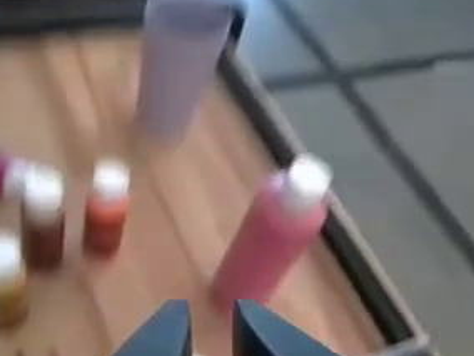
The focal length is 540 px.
Operator: Is the claim 'the white cap near [309, 174] is not on the right side of the photo' correct?
Robot: no
Operator: Which side of centre, left or right, is the only one the white cap near [309, 174] is absent from?
Robot: left
